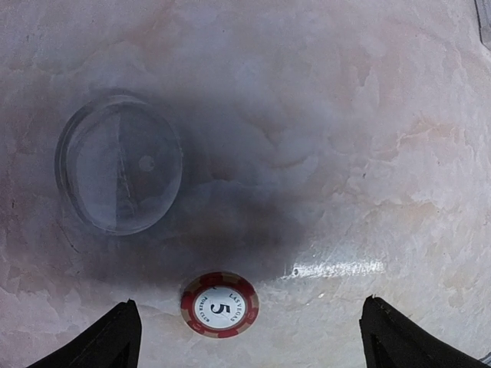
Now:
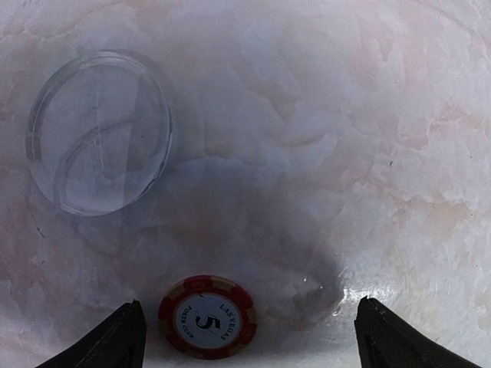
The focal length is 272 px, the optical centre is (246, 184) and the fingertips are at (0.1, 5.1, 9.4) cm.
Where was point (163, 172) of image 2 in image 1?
[177, 193]
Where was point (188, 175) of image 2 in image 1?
[198, 195]
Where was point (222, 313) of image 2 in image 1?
[231, 300]
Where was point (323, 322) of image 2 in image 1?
[311, 303]
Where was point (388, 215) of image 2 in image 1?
[362, 216]
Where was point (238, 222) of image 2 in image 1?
[240, 230]
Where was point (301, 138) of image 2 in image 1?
[288, 160]
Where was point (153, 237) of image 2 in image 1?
[173, 245]
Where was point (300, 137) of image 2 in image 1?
[288, 159]
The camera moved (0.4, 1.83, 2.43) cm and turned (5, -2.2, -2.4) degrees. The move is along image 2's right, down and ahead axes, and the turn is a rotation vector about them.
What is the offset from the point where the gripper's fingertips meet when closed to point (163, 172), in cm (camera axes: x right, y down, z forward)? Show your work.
Same point in image 1: (177, 193)
Lens distortion: small
Without the rotation = (177, 193) rotated by (-5, 2.2, 2.4) degrees = (187, 214)
Shift in y = 214 − 172 = 42 px
Pixels from centre = 214 − 184 = 30 px
Depth = (focal length × move down − pixels from centre × move ahead) ÷ shift = (272 × 1.83 − 30 × 2.43) ÷ 42 = (497.76 − 72.9) ÷ 42 = 424.86 ÷ 42 = 10.1 cm
Right of the camera = (x − centre x) × depth ÷ focal length = (163 − 246) × 10.1 ÷ 272 = -3.1 cm
Down from the camera = (y − centre y) × depth ÷ focal length = (172 − 184) × 10.1 ÷ 272 = -0.4 cm
Offset = (right, down, depth) − fingertips = (-3.1, -0.4, 10.1) − (0.1, 5.1, 9.4) = (-3.2, -5.5, 0.7) cm
Between the fingers? no
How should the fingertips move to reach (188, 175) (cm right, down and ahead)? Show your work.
Same point in image 1: (198, 195)
Lens distortion: small
Without the rotation = (198, 195) rotated by (-5, 2.2, 2.4) degrees = (207, 217)
Shift in y = 217 − 175 = 42 px
Pixels from centre = 217 − 184 = 33 px
Depth = (focal length × move down − pixels from centre × move ahead) ÷ shift = (272 × 1.83 − 33 × 2.43) ÷ 42 = (497.76 − 80.19) ÷ 42 = 417.57 ÷ 42 = 9.9 cm
Right of the camera = (x − centre x) × depth ÷ focal length = (188 − 246) × 9.9 ÷ 272 = -2.1 cm
Down from the camera = (y − centre y) × depth ÷ focal length = (175 − 184) × 9.9 ÷ 272 = -0.3 cm
Offset = (right, down, depth) − fingertips = (-2.1, -0.3, 9.9) − (0.1, 5.1, 9.4) = (-2.2, -5.4, 0.5) cm
Between the fingers? no
